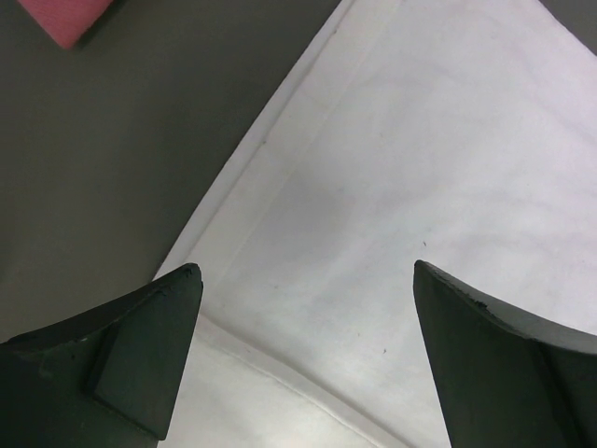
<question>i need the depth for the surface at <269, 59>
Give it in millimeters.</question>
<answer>roughly 181 millimeters</answer>
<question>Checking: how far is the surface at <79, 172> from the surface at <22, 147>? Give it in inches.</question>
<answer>roughly 1.0 inches</answer>
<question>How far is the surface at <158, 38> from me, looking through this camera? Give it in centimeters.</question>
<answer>roughly 17.1 centimeters</answer>
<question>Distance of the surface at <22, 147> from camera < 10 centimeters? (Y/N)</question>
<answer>N</answer>
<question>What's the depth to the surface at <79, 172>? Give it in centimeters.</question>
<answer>roughly 17.1 centimeters</answer>
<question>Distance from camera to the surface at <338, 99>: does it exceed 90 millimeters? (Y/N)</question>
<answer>Y</answer>
